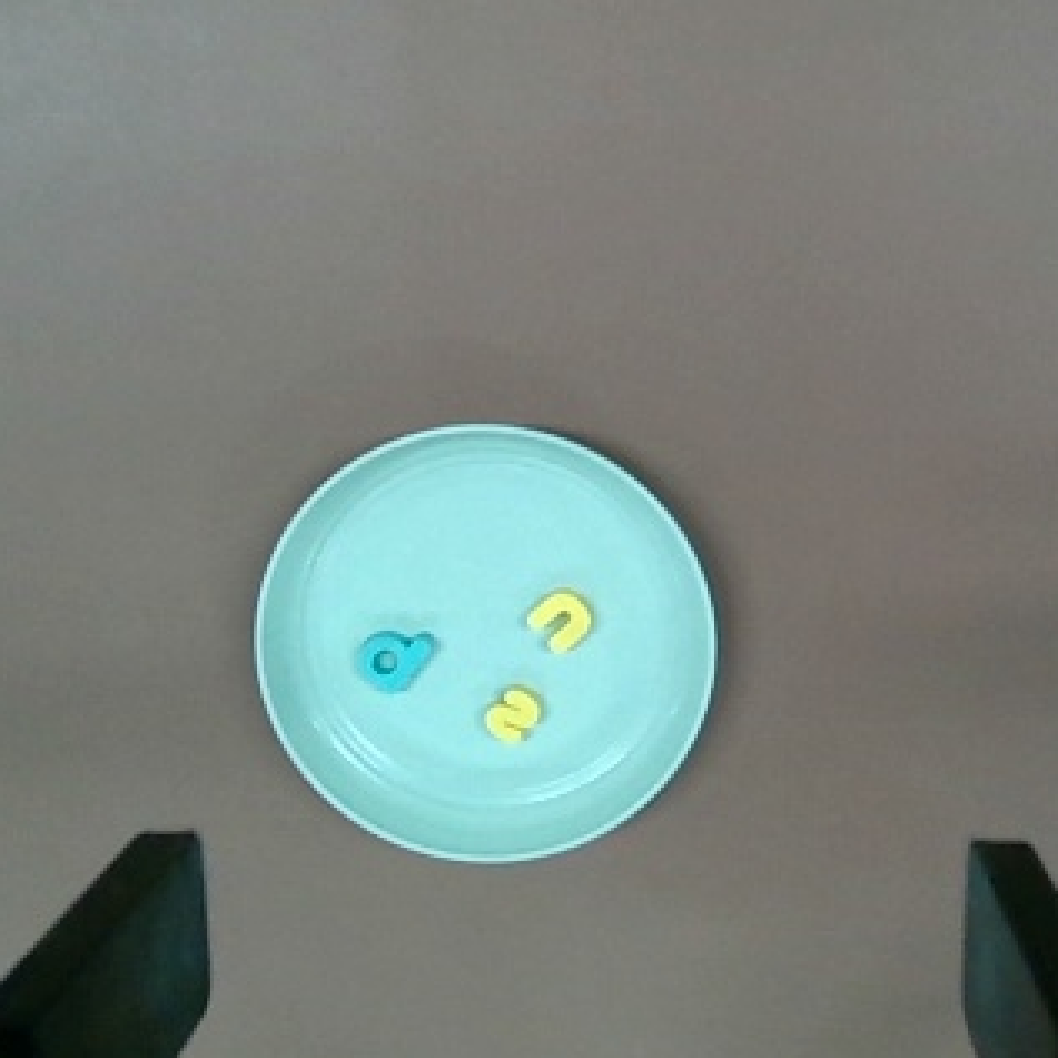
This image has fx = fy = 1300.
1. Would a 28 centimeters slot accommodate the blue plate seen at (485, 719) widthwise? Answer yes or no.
yes
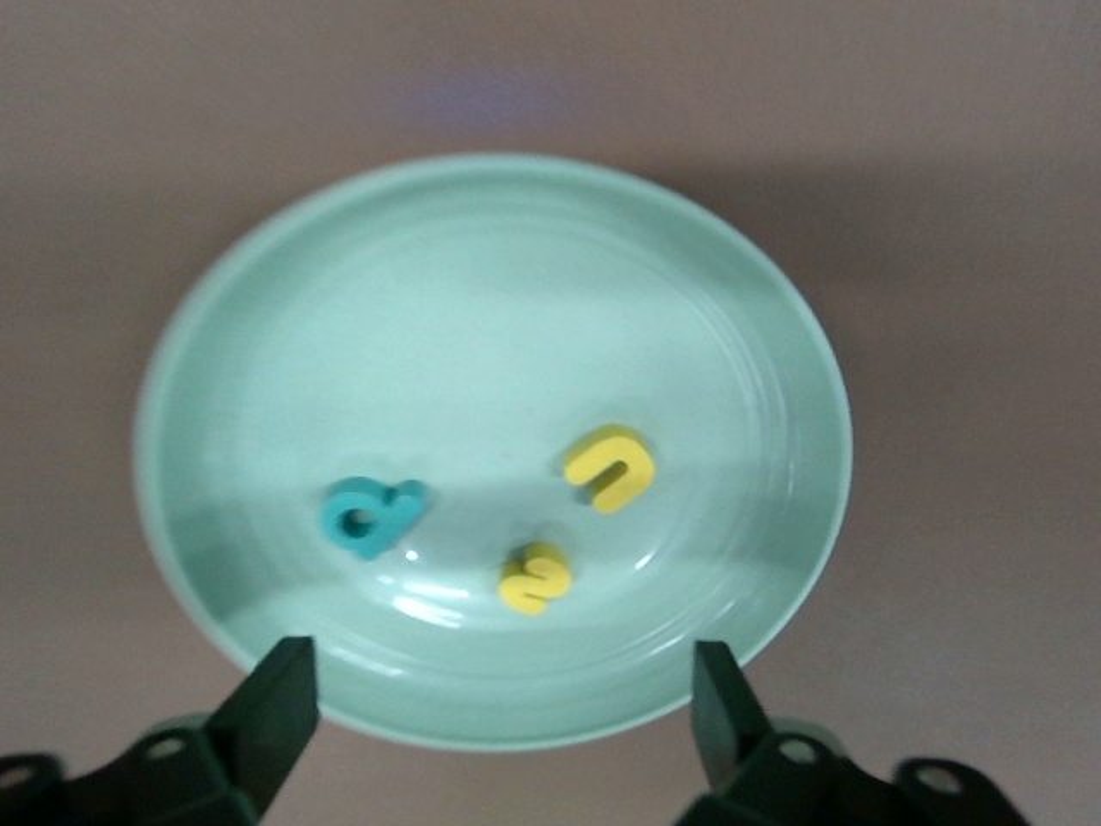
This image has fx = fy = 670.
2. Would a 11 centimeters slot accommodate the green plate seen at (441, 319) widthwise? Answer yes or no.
no
